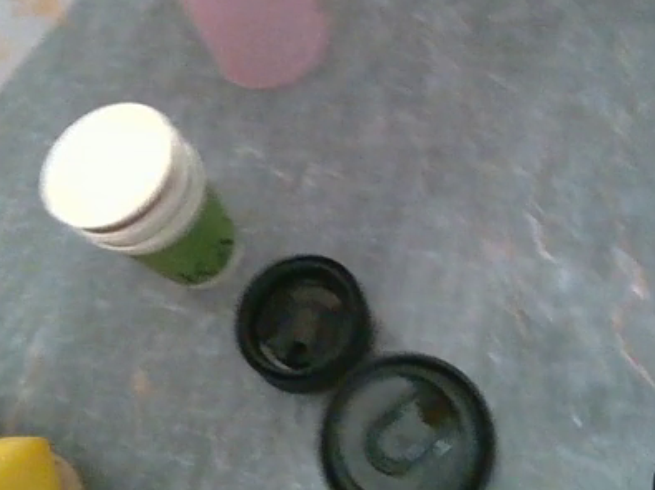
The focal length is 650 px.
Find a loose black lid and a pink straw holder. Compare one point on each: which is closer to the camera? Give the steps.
Loose black lid: at (302, 321), depth ≈ 44.5 cm
Pink straw holder: at (251, 10), depth ≈ 50.7 cm
Comparison: 44.5 < 50.7
Closer to the camera: loose black lid
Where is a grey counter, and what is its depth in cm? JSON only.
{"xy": [612, 159], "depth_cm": 47.5}
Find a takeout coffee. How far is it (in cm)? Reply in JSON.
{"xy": [191, 229], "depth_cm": 43.1}
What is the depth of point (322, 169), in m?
0.53
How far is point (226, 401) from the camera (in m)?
0.47
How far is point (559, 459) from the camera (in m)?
0.40
